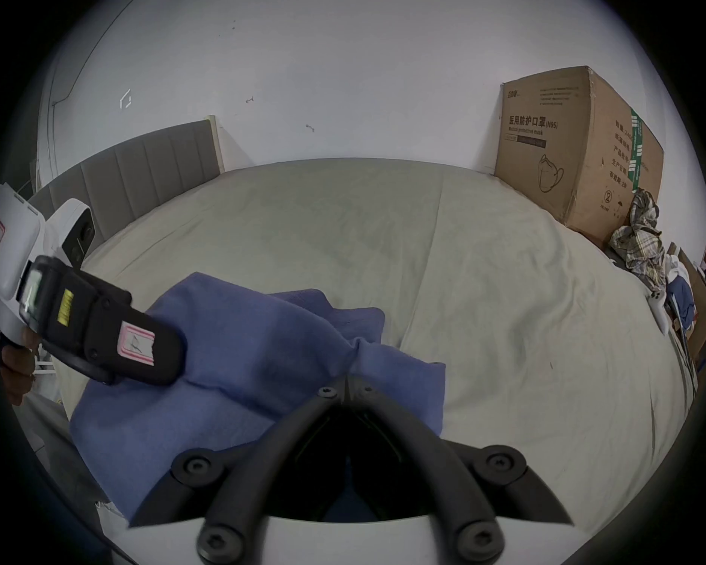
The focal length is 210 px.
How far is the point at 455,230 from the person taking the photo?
0.944 feet

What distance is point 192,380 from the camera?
108mm

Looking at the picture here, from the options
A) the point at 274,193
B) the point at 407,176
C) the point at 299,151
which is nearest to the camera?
the point at 274,193

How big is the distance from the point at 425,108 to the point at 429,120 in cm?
5.8

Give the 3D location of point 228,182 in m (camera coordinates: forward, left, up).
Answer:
(0.671, 0.474, 0.386)

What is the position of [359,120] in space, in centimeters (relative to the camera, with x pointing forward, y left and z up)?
(81.2, -3.4, 75.4)

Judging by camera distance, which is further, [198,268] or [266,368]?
[198,268]

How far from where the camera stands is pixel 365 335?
14.6cm

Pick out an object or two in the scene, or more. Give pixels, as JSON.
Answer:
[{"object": "rumpled plaid cloth", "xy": [640, 238]}]

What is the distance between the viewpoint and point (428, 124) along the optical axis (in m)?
0.768

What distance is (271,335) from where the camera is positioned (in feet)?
0.406

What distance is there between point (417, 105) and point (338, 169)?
544 mm

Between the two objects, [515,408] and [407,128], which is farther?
[407,128]

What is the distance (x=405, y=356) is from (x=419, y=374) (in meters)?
0.014

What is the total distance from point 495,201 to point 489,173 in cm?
63.4

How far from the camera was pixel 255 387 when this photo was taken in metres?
0.110

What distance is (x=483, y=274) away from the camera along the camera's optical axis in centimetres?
20.7

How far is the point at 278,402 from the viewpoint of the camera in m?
0.109
